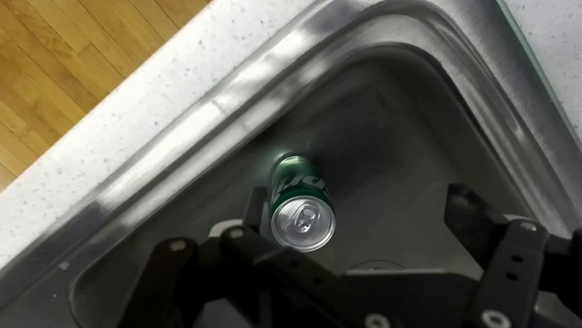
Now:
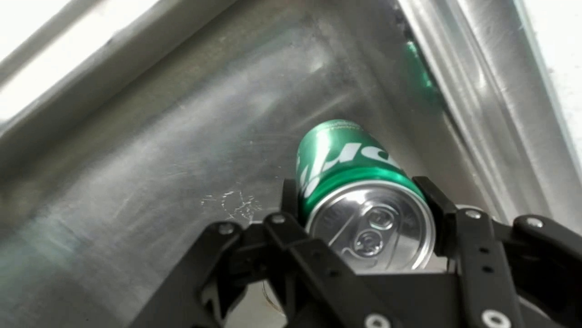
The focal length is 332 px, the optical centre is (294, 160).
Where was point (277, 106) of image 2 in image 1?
[344, 154]
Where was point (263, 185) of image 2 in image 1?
hidden
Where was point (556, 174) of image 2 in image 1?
out of view
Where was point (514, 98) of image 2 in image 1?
[550, 148]
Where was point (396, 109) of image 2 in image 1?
[444, 149]
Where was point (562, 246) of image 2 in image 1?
on the gripper
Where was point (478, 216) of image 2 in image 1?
on the gripper
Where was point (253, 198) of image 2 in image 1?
hidden
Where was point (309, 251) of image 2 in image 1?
on the gripper
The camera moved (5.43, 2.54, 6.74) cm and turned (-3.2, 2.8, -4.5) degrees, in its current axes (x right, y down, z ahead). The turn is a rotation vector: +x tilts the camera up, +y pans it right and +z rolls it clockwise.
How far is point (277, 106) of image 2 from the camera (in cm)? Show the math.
In image 1: (344, 154)
Lens distortion: small
Without the rotation = (344, 154) rotated by (3.2, -2.8, 4.5) degrees = (329, 139)
Disparity in x = 329 - 277 = 52 px
Pixels from centre = 329 - 294 = 35 px
Depth = (focal length * move right - pixels from centre * move ahead) / disparity = (332 * 5.43 - 35 * 6.74) / 52 = (1802.76 - 235.9) / 52 = 1566.86 / 52 = 30.1 cm
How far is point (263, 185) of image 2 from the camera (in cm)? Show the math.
In image 1: hidden, so can't triangulate
Depth by eye ≈ 33.2 cm
